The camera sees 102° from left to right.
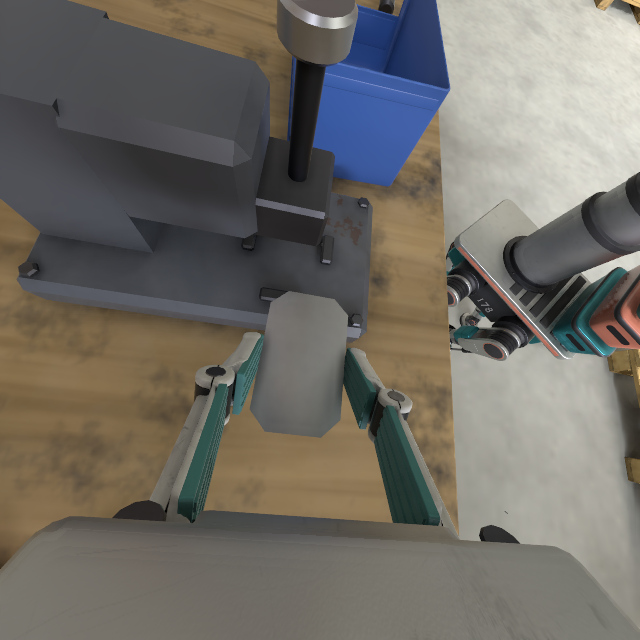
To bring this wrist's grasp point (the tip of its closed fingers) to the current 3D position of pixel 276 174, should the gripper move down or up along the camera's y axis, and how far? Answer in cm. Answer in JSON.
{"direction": "up", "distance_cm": 13.0}

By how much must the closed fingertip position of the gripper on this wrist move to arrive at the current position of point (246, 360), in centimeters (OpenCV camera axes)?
(-2.9, -1.0, -3.2)

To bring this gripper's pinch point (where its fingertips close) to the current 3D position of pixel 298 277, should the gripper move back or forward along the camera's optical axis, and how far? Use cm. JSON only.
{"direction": "forward", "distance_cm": 8.6}

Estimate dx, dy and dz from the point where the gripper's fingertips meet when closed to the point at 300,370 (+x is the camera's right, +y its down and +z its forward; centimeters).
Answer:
(-0.3, 0.4, 0.9)

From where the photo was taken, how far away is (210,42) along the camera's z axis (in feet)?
1.235

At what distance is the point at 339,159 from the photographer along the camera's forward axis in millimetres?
319

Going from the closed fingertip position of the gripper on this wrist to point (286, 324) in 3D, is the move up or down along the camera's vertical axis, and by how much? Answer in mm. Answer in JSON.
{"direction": "up", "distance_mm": 28}

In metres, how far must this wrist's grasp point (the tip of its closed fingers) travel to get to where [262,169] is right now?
0.136

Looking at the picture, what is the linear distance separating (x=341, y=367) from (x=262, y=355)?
0.056 meters

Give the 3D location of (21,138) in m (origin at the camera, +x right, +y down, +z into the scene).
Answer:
(-0.154, -0.093, 0.132)

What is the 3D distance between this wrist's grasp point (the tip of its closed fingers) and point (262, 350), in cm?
3.2

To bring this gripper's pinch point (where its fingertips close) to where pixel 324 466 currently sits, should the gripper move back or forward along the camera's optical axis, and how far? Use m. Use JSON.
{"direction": "forward", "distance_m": 0.080}

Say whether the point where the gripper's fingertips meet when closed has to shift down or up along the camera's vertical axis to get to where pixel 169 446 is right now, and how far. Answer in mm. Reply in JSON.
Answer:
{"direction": "down", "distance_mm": 82}

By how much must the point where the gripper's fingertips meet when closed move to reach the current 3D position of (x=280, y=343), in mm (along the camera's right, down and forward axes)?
(-17, -15, 13)

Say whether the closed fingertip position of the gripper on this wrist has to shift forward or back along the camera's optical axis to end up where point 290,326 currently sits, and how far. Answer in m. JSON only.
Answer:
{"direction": "forward", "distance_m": 0.019}

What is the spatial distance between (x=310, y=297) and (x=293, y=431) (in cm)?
9.6

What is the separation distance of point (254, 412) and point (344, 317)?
0.093 meters

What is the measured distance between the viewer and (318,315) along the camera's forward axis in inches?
7.69

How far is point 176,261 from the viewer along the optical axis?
9.35 inches

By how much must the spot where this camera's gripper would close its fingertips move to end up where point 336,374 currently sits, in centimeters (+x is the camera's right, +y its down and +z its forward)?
(2.2, 0.7, 1.3)
